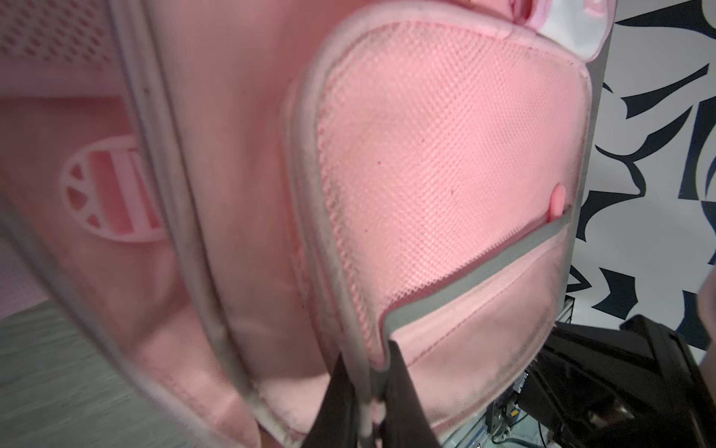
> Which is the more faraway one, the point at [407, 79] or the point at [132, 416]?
In terms of distance to the camera, between the point at [407, 79] and the point at [132, 416] the larger belongs to the point at [132, 416].
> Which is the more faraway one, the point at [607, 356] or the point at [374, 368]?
In terms of distance to the camera, between the point at [607, 356] and the point at [374, 368] the larger belongs to the point at [607, 356].
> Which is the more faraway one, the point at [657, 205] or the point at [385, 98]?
In terms of distance to the camera, between the point at [657, 205] and the point at [385, 98] the larger belongs to the point at [657, 205].
